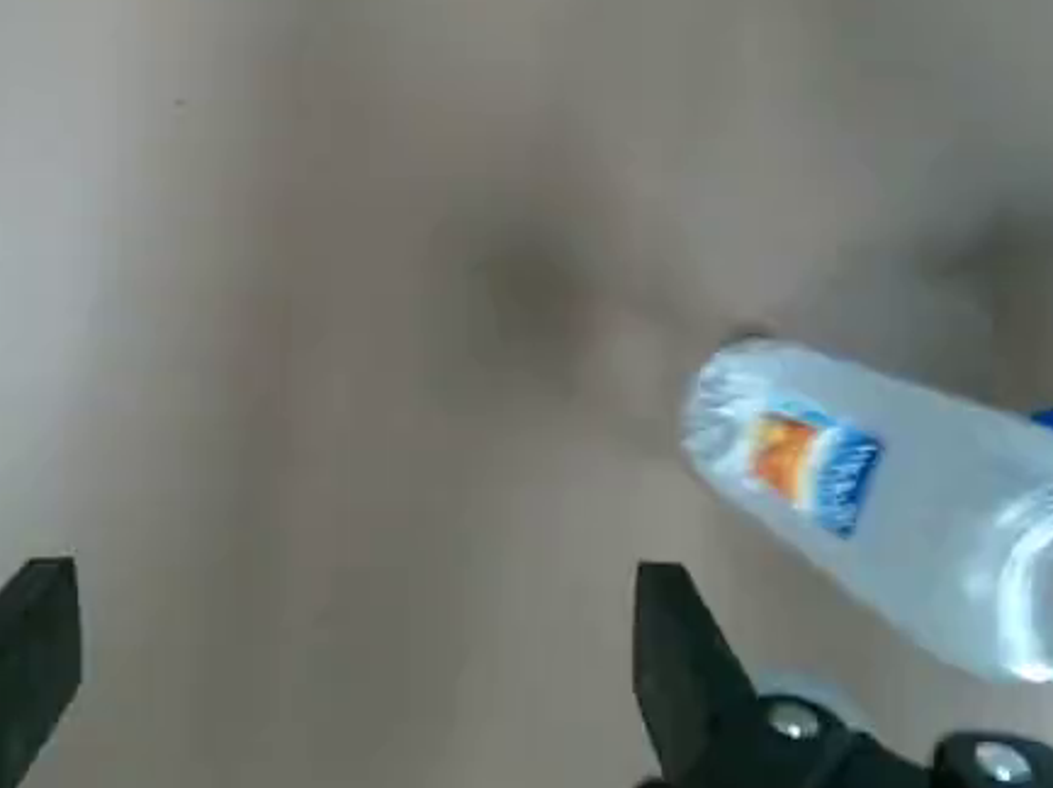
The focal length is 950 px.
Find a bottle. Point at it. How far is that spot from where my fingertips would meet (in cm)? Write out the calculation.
Where the fingertips would meet: at (362, 575), depth ≈ 15.6 cm
Bottle: at (973, 524), depth ≈ 30.6 cm
Forward = object depth − fingertip depth = 30.6 − 15.6 = 15.0 cm
Right of the fingertips ≈ 19.2 cm
Down from the fingertips ≈ 3.3 cm
Total distance = √(forward² + right² + down²) = √(15.0² + 19.2² + 3.3²) = 24.6 cm
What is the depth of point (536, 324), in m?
0.51
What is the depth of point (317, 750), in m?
0.52
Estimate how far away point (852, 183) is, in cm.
52.1
